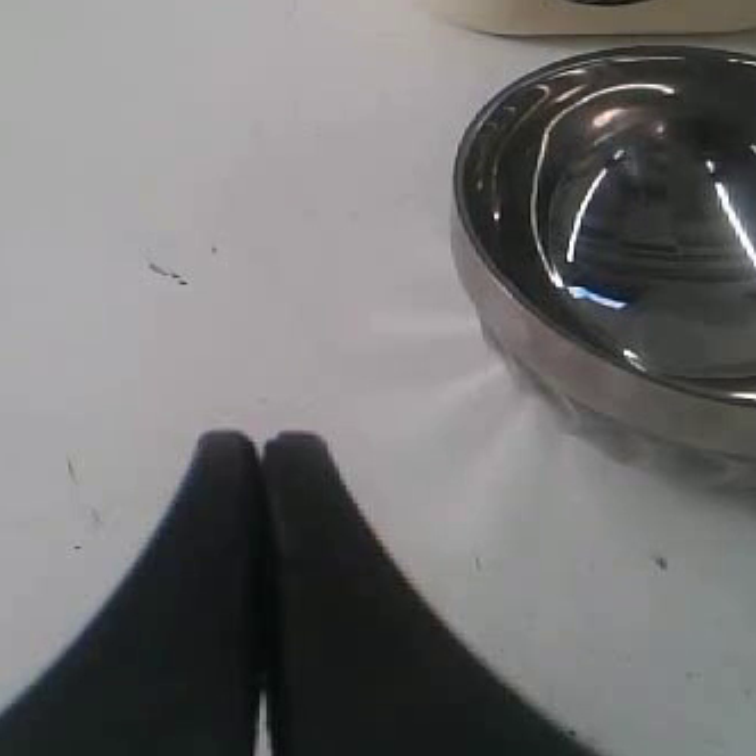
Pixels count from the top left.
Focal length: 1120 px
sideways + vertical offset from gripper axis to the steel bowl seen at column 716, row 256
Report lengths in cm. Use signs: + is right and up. 11, -3
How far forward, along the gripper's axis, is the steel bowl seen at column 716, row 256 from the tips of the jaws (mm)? 141
